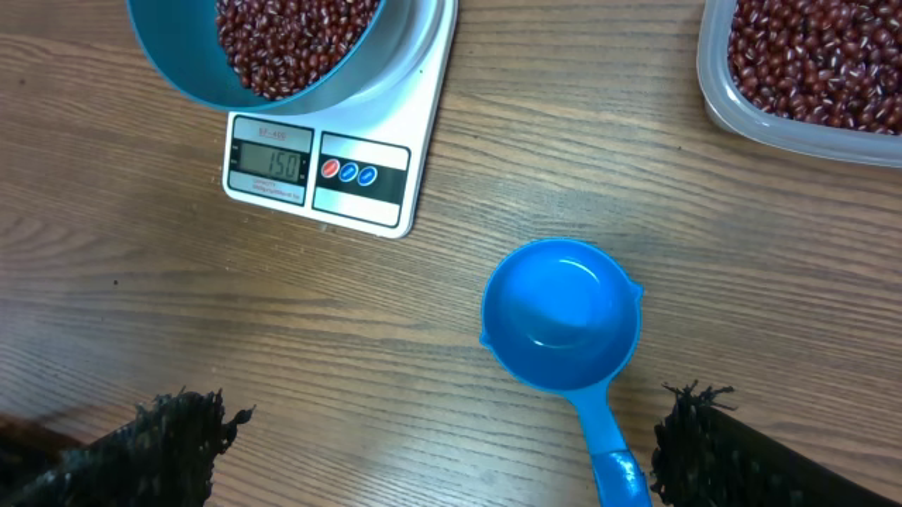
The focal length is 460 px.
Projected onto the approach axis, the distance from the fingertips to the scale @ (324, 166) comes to 24.7 cm.
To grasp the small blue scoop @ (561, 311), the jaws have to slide right.
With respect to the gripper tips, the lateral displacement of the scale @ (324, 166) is 8.8 cm left.
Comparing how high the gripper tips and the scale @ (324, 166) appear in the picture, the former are lower.
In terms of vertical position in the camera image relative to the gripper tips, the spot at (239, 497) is further down.
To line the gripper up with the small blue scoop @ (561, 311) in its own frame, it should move 7.0 cm right and 8.1 cm down.
